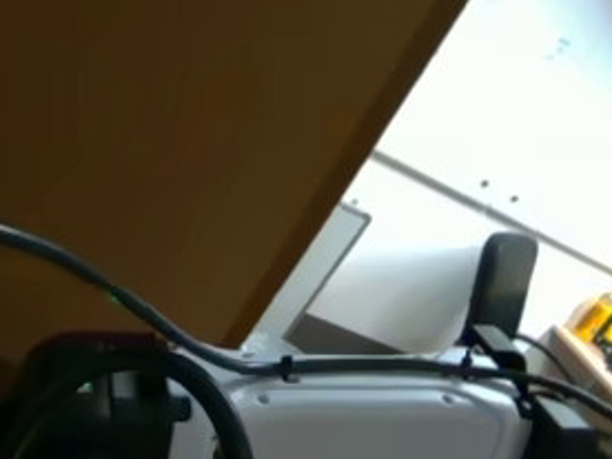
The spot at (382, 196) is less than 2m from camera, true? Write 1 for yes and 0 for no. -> 0
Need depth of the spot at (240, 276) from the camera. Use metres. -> Roughly 0.92m from the viewpoint.
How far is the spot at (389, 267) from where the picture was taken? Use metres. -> Somewhere near 2.85m.
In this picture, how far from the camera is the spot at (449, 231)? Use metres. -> I'd say 2.83m.
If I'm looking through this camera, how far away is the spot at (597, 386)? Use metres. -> 2.77m from the camera.
